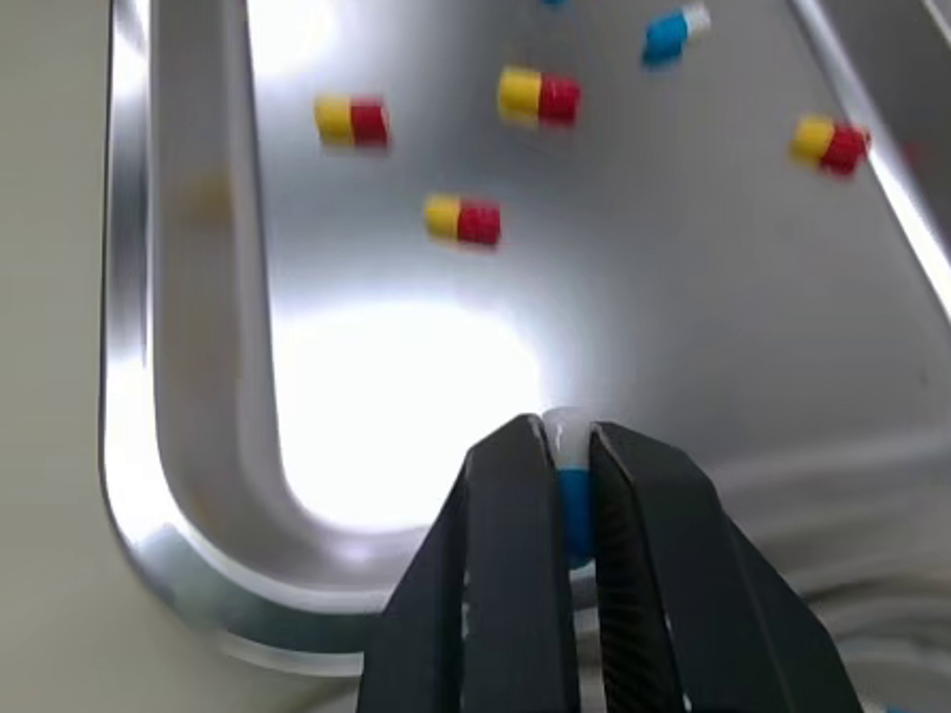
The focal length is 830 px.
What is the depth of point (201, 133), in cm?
20.3
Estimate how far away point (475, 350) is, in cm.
19.0
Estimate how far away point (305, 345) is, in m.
0.190
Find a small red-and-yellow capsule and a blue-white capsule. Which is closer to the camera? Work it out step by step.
Small red-and-yellow capsule: pixel (469, 220), depth ~ 20.2 cm
Blue-white capsule: pixel (677, 28), depth ~ 23.1 cm
Comparison: 20.2 < 23.1
Closer to the camera: small red-and-yellow capsule
